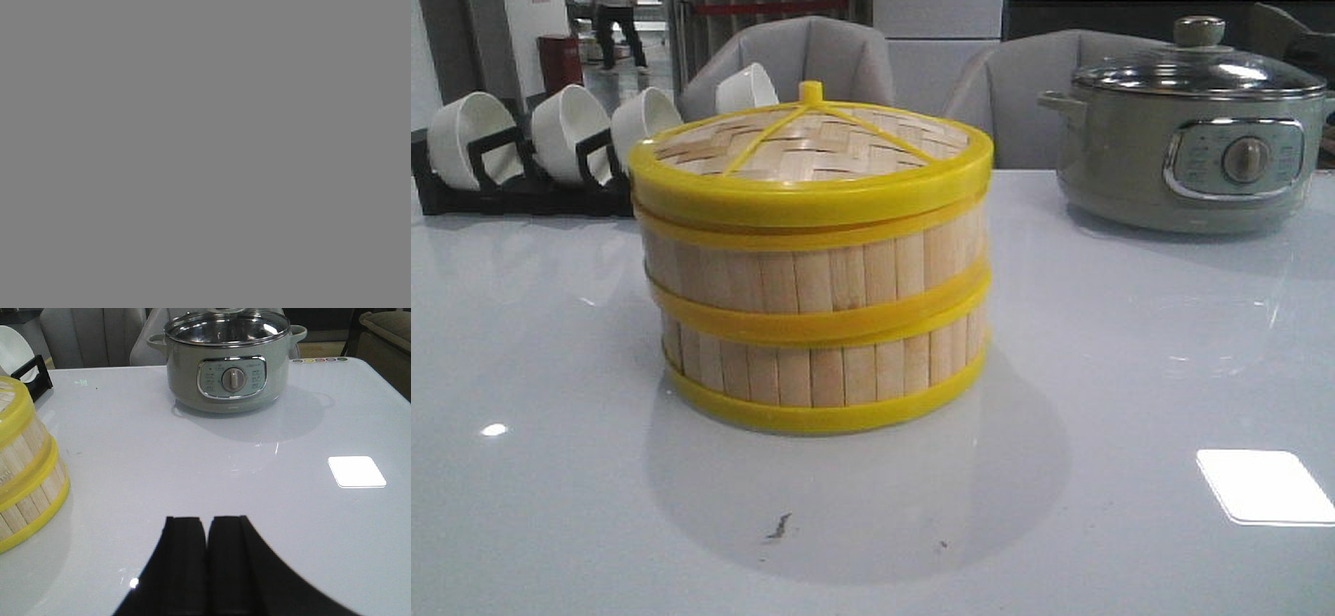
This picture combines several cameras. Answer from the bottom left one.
Q1. For this image, determine the depth of point (191, 558).
a: 191 millimetres
b: 95 millimetres
A1. b

Q2. Which object lies further away from the lens, the electric pot at (228, 362) or point (387, 331)?
a: point (387, 331)
b: the electric pot at (228, 362)
A2. a

Q3. How far into the scene is point (102, 393), counting from the camera?
a: 4213 millimetres
b: 1303 millimetres
c: 725 millimetres
d: 2343 millimetres
A3. c

Q4. Which one's further back, point (250, 409) or point (336, 497)?
a: point (250, 409)
b: point (336, 497)
A4. a

Q5. Is point (210, 472) less than 240 millimetres out from the lens?
a: No
b: Yes
A5. a

Q6. Does point (161, 431) fall at a range of less than 860 millimetres from the camera?
a: No
b: Yes
A6. b

Q7. what's the real distance point (250, 409) to the electric pot at (228, 362)
a: 52 millimetres
b: 106 millimetres
A7. b

